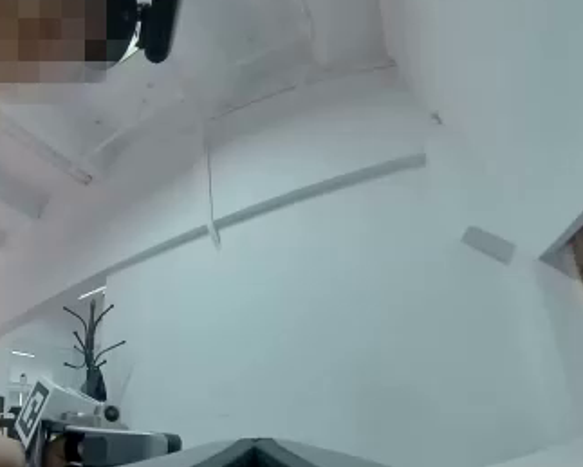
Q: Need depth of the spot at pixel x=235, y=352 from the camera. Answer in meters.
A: Around 1.194 meters.
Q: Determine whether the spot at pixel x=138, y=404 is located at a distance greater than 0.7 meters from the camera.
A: Yes
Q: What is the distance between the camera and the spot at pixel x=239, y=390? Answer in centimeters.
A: The camera is 109.5 centimeters from the spot at pixel x=239, y=390.
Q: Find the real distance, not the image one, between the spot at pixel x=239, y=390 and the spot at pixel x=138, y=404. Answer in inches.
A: About 25.8 inches.
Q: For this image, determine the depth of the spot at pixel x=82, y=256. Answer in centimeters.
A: Maybe 182.8 centimeters.
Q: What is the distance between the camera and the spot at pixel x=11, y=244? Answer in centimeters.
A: Its depth is about 246.1 centimeters.
